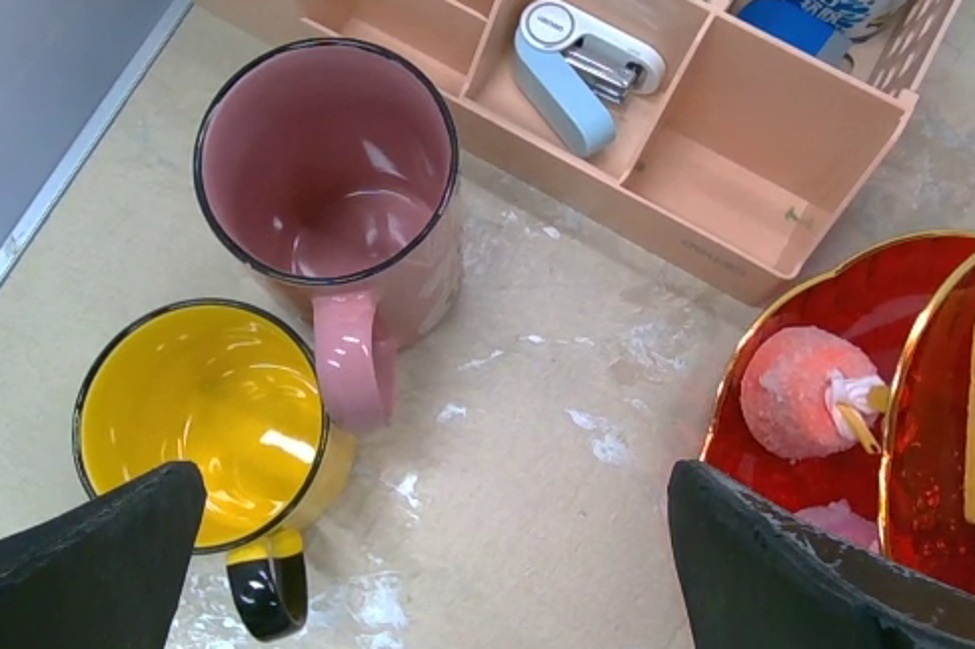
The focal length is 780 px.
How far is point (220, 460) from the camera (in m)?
0.34
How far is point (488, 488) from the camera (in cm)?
34.6
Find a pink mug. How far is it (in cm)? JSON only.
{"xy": [326, 146], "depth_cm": 31.1}
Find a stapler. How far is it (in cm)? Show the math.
Pixel: (582, 66)
Endpoints: (521, 20), (617, 104)
Size in the image = sqrt((617 - 521)**2 + (104 - 20)**2) = 128 px
True size ~ 5.6 cm
Depth = focal length * true size / size in the image = 780 * 5.6 / 128 = 34.1 cm
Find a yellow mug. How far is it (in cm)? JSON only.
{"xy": [206, 382], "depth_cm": 33.2}
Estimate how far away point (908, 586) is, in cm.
8.5
